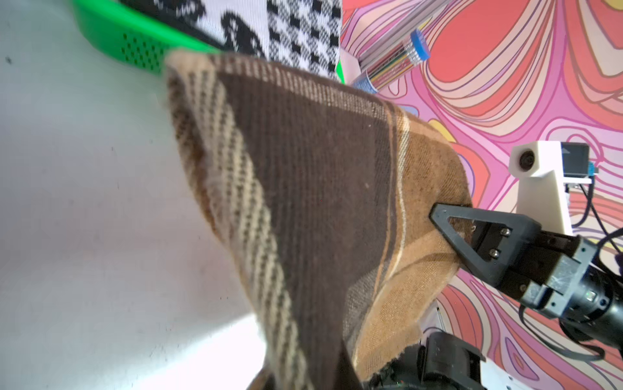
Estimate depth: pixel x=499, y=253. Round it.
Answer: Close to 21 centimeters.
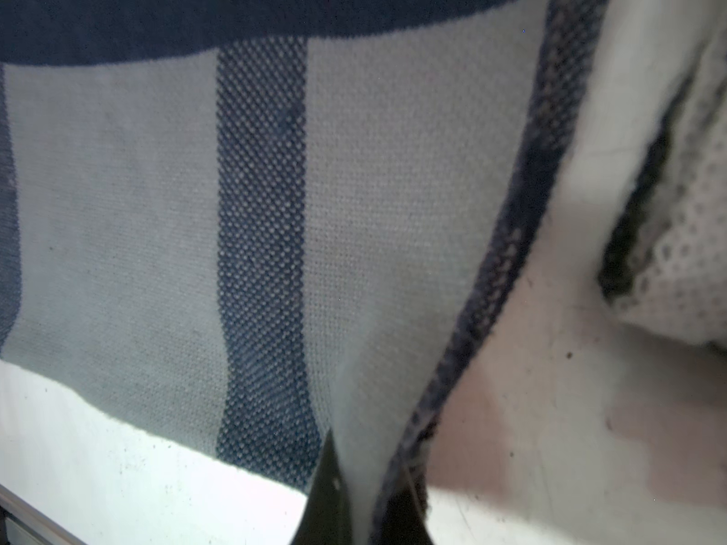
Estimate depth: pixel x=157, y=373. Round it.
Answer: Close to 11 centimeters.
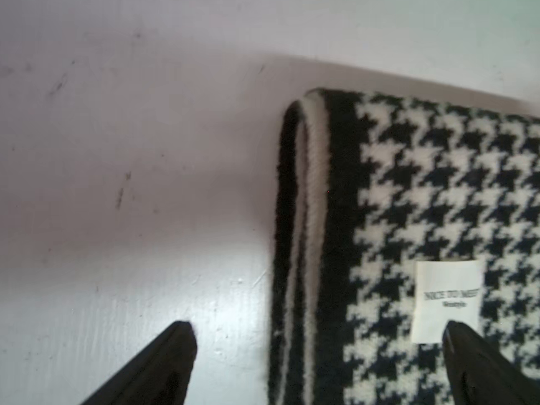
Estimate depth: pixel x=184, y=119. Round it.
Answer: Close to 15 centimeters.
